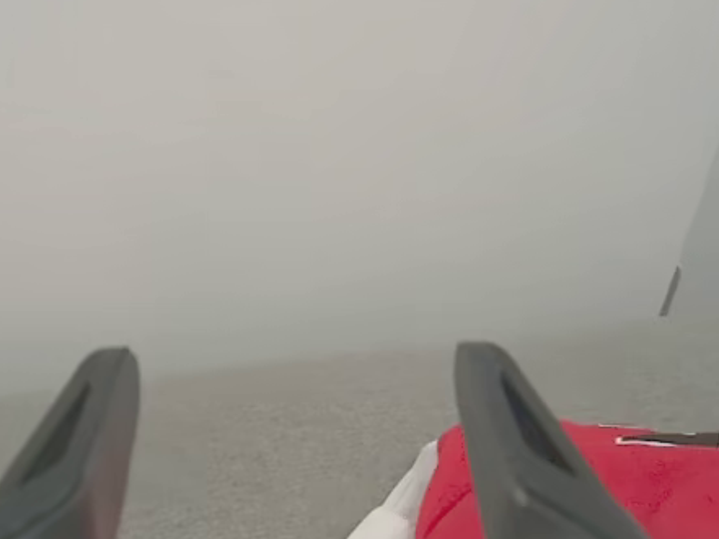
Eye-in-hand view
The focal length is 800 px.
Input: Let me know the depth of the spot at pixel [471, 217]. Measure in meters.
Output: 0.733 meters or so.
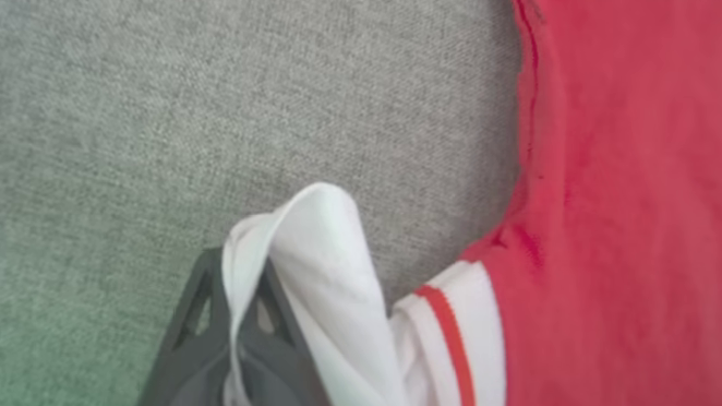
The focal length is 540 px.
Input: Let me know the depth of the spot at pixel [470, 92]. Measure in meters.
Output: 0.135 meters or so.
